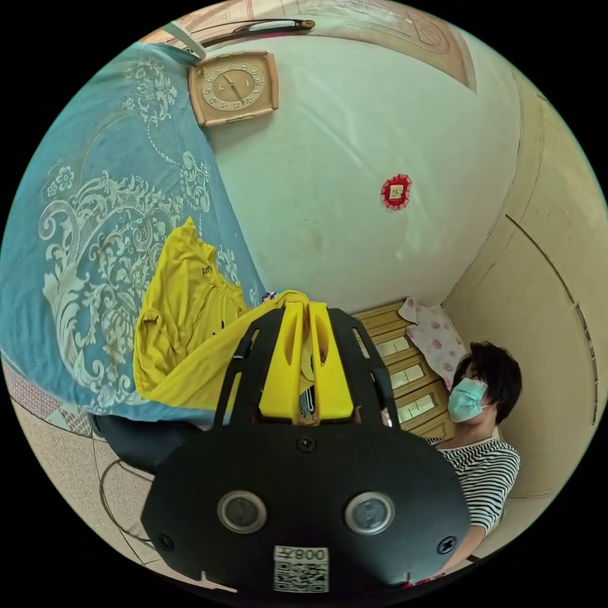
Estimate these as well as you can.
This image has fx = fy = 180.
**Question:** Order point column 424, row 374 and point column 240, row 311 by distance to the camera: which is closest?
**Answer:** point column 240, row 311

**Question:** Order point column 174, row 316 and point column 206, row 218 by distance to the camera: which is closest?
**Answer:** point column 174, row 316

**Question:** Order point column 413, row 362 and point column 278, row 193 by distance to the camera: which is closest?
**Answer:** point column 278, row 193

